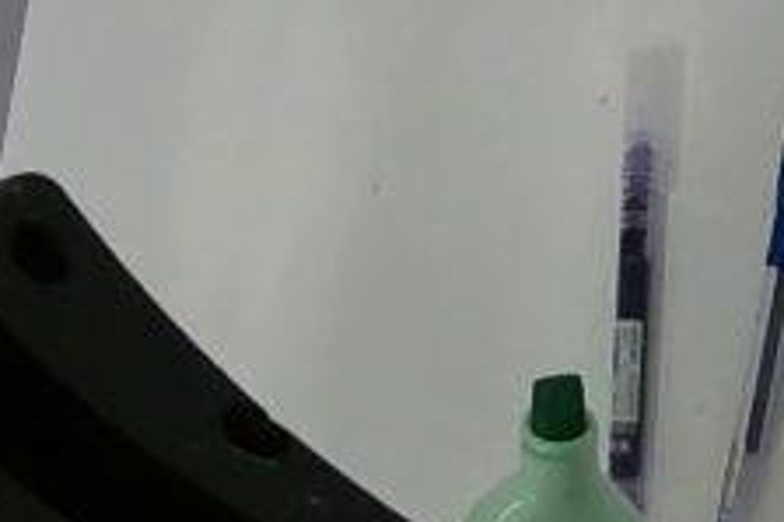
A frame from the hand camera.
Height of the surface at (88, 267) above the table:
227 mm
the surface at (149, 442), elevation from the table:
223 mm
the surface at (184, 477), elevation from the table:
219 mm
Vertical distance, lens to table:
305 mm
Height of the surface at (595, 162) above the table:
0 mm
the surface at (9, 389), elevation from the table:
235 mm
